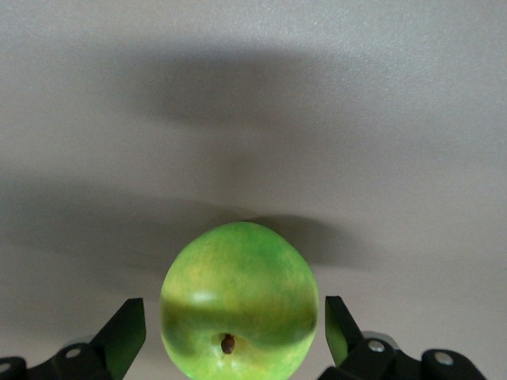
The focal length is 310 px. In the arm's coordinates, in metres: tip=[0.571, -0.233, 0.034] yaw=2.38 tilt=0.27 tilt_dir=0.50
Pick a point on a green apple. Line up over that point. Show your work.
Green apple: at (240, 296)
Where the gripper would land: (235, 302)
Gap right in the picture ≈ 0.006 m
Gap up in the picture ≈ 0.024 m
Picture right, in the arm's axes = (cos(yaw), sin(yaw)) = (cos(2.38), sin(2.38)) = (-0.724, 0.690)
Picture up, in the arm's axes = (-sin(yaw), cos(yaw)) = (-0.690, -0.724)
Move = gap right · picture right + gap up · picture up = 0.006 · (-0.724, 0.690) + 0.024 · (-0.690, -0.724) = (-0.021, -0.013) m
Goal = tip + move = (0.571, -0.233) + (-0.021, -0.013) = (0.550, -0.246) m
Distance to move = √((-0.021)² + (-0.013)²) = 0.025 m
Lined up to begin with (within 0.02 m)? 0.025 ≥ 0.02, so no
